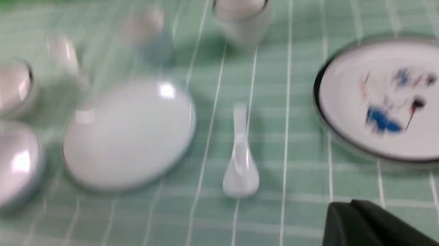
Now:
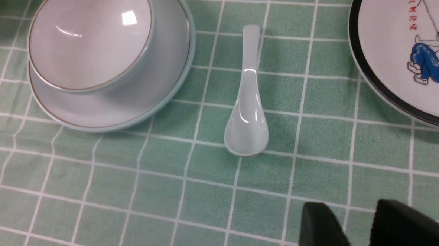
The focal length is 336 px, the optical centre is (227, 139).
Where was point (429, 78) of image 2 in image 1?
[385, 130]
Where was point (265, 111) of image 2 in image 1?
[256, 162]
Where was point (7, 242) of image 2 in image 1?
out of view
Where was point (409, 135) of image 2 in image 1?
[376, 174]
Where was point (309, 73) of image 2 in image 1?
[289, 133]
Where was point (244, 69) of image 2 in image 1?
[236, 134]
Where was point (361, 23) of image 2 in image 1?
[324, 93]
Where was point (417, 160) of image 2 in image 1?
[387, 192]
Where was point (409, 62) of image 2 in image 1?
[367, 119]
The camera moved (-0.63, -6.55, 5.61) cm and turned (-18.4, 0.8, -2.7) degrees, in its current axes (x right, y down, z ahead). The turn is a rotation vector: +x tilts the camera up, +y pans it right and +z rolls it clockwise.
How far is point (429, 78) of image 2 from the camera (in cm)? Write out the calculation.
In image 1: (385, 130)
Lens distortion: small
Without the rotation = (385, 130) rotated by (18.4, -0.8, 2.7) degrees = (391, 26)
Disparity in y = 26 - 78 = -52 px
Pixels from centre = 26 - 139 = -113 px
Depth = (focal length * move down - pixels from centre * move ahead) / disparity = (336 * (-6.55) - (-113) * 5.61) / (-52) = (-2200.8 - (-633.93)) / (-52) = -1566.87 / (-52) = 30.1 cm
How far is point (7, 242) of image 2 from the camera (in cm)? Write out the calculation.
In image 1: out of view, so can't triangulate
Estimated depth ~ 32.2 cm
